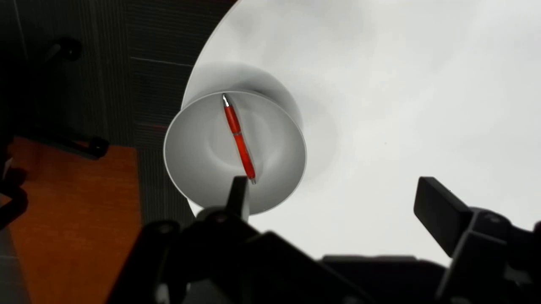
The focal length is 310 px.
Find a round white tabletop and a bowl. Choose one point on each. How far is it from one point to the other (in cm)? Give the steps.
Round white tabletop: pixel (372, 139), depth ≈ 43.3 cm
Bowl: pixel (190, 156), depth ≈ 41.5 cm
Difference across the image ≈ 25.0 cm
Depth difference = 43.3 − 41.5 = 1.8 cm
Straight-line distance = √(difference across the image² + depth difference²) = √(25.0² + 1.8²) = 25.1 cm
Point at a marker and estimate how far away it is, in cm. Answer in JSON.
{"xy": [239, 139], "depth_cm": 41.0}
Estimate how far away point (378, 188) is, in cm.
46.9
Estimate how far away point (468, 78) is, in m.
0.395
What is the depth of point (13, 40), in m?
1.027
